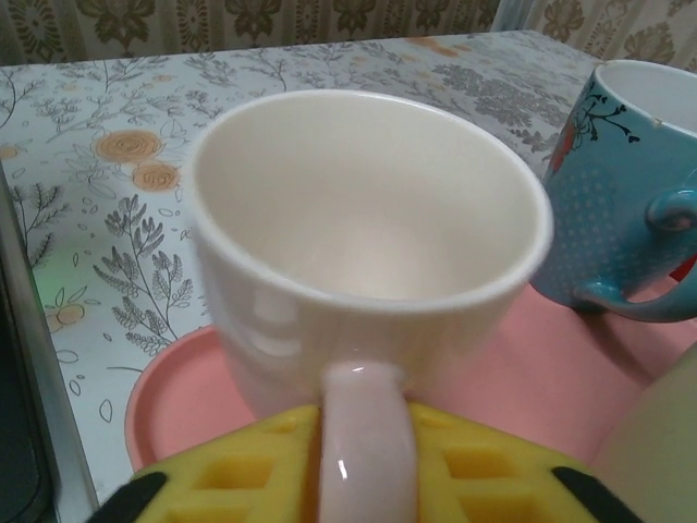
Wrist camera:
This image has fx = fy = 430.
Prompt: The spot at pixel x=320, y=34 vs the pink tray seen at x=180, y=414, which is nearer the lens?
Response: The pink tray seen at x=180, y=414.

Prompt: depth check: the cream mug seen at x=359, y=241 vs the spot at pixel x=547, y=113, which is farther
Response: The spot at pixel x=547, y=113.

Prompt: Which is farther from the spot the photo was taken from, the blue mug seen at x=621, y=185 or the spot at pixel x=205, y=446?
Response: The blue mug seen at x=621, y=185.

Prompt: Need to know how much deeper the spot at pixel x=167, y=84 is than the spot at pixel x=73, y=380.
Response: ~0.184 m.

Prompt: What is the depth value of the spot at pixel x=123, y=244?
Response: ~0.210 m.

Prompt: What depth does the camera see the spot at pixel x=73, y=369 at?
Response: ~0.160 m.

